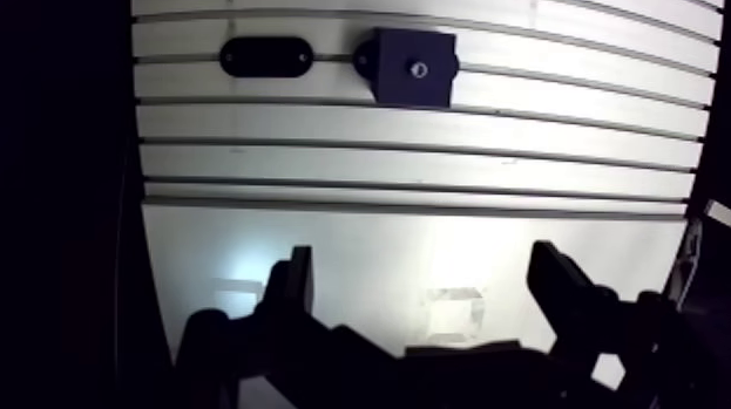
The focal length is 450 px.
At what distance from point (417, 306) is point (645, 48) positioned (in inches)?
18.67

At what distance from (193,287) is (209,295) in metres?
0.025

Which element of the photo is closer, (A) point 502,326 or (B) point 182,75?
(B) point 182,75

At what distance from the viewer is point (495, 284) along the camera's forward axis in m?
0.601

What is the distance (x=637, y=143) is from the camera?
53.9 centimetres

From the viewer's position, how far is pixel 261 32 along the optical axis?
0.464 m

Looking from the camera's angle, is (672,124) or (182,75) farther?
(672,124)

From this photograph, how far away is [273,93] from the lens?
493mm

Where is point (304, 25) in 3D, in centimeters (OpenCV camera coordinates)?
(-6.6, -19.7, 46.4)

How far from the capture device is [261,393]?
0.660 meters

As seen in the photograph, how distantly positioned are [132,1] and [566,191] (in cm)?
59.6

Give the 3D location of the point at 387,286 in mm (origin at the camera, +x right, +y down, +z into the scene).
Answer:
(30, 109, 592)

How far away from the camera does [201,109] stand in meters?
0.493

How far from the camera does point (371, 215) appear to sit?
548 mm

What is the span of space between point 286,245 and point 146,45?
11.90 inches

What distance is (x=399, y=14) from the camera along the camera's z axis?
1.535 ft

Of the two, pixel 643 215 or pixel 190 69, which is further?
pixel 643 215

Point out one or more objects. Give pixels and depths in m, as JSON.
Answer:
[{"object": "black holder", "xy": [266, 56], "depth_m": 0.462}, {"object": "blue block", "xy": [412, 65], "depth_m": 0.417}, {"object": "table", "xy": [435, 171], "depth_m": 0.540}]
